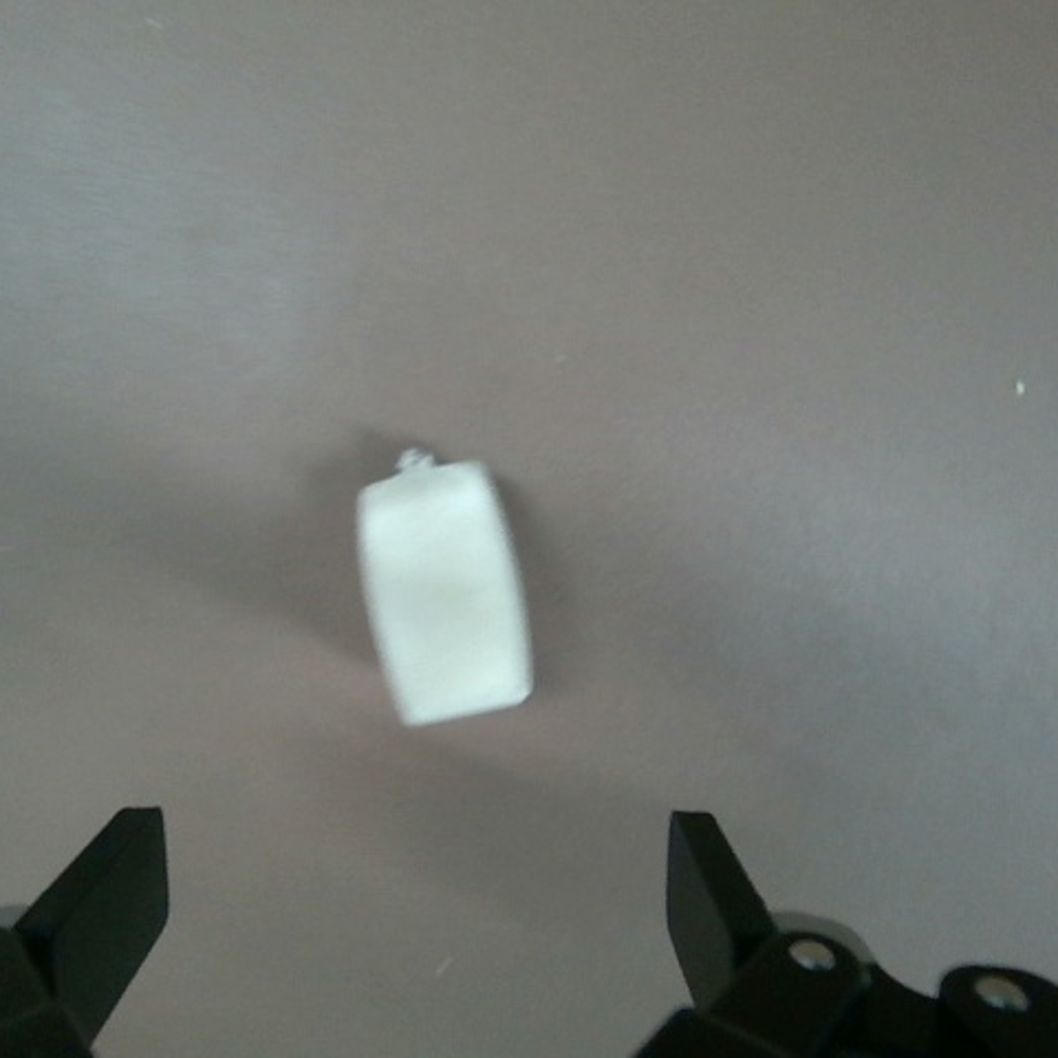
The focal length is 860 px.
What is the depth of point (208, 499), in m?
0.243
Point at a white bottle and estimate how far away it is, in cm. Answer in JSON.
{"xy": [446, 591], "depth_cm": 21.7}
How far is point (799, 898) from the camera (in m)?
0.273
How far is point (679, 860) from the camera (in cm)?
13.9
